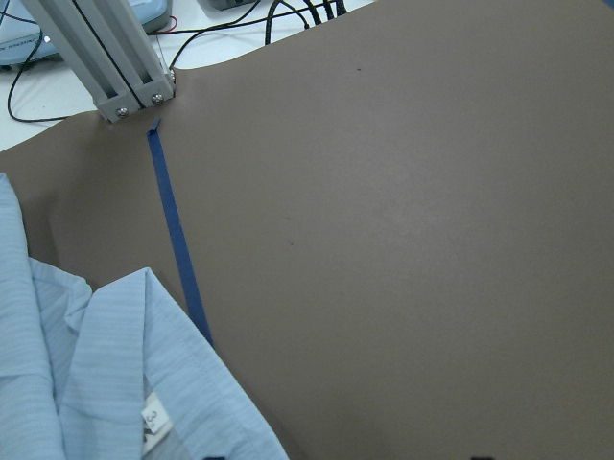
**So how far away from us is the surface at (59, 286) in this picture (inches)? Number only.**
12

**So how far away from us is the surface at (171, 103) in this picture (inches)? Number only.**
16

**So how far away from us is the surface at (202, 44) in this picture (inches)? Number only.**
24

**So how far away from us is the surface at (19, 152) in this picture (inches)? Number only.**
16

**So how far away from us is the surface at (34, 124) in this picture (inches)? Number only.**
23

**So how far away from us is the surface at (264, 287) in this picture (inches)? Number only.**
11

